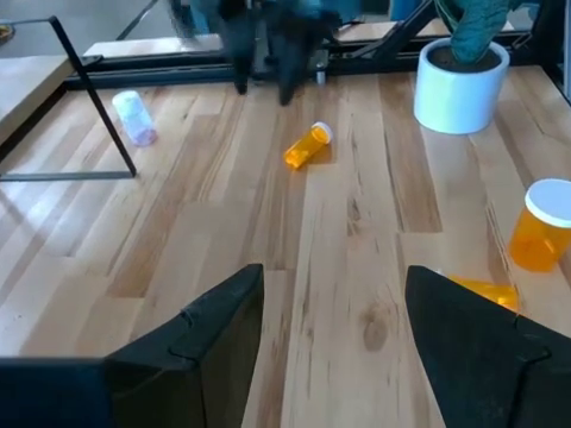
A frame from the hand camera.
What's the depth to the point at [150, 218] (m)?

0.421 m

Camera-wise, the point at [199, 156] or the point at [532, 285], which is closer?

the point at [532, 285]

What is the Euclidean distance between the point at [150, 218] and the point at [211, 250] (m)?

0.089 m

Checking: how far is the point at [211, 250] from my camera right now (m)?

0.378 m

